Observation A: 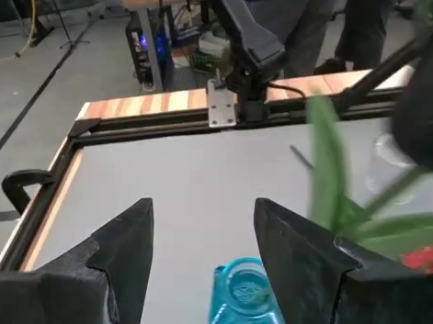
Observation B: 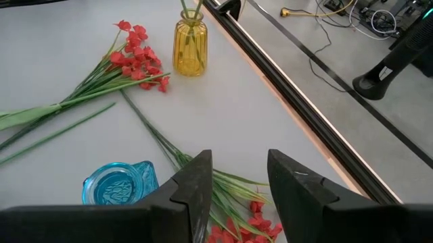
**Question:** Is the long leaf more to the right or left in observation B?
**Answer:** left

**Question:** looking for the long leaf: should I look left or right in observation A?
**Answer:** right

